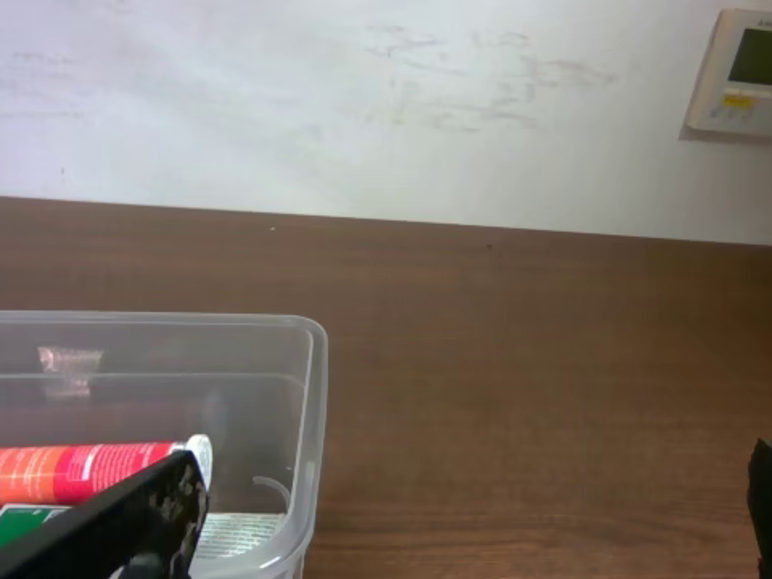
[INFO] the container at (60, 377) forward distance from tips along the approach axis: 14.8 cm.
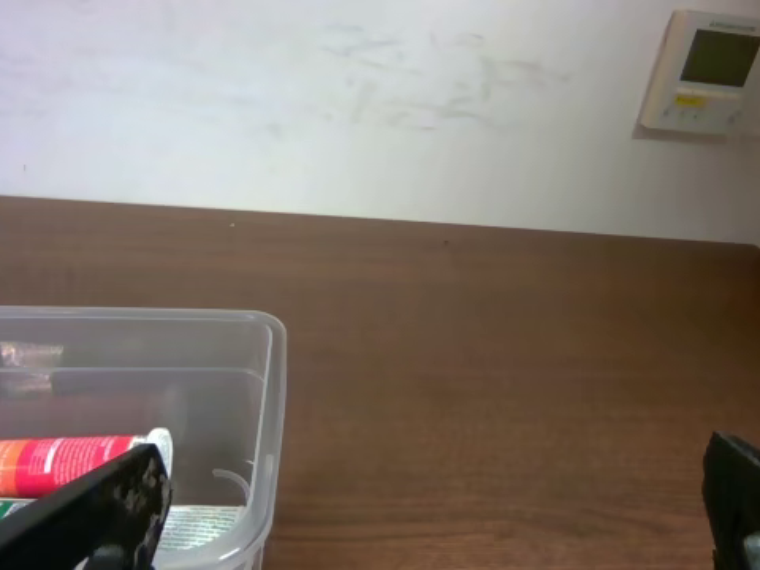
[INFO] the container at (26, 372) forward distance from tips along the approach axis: 14.8 cm.
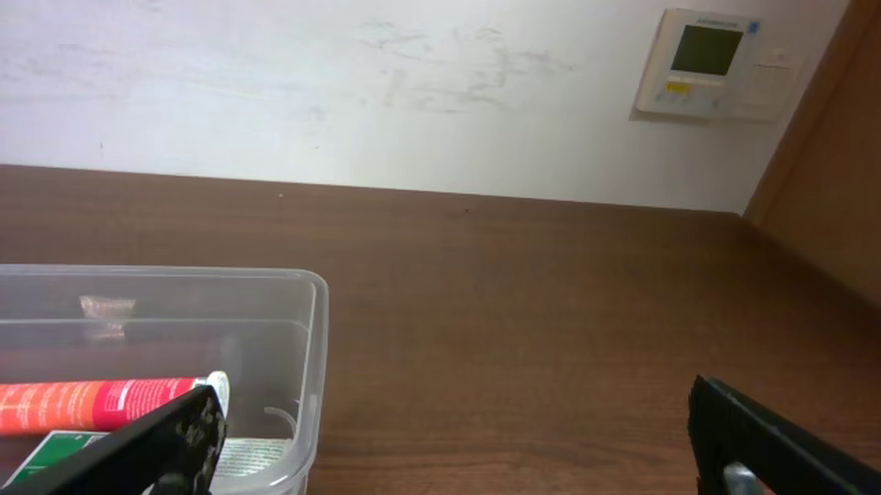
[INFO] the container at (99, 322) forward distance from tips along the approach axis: 14.9 cm.
